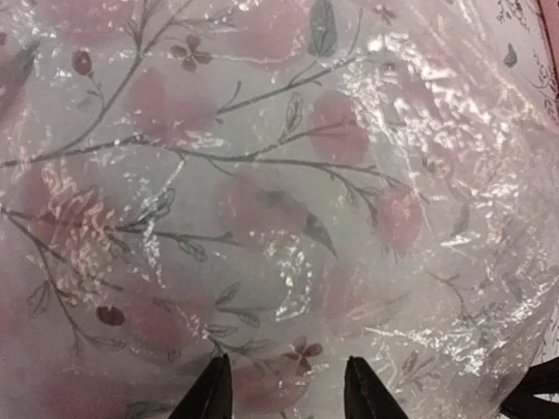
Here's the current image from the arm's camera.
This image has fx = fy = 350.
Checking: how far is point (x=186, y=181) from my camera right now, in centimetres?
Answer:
Around 9.8 cm.
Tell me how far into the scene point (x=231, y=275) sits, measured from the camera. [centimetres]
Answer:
Around 10.3 cm.
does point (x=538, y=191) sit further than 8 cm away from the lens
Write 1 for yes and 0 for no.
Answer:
1
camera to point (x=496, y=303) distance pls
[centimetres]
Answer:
Around 16.1 cm.
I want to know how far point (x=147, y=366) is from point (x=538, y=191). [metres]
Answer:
Around 0.233 m.
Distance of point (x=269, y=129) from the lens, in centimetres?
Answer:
Around 10.8 cm.
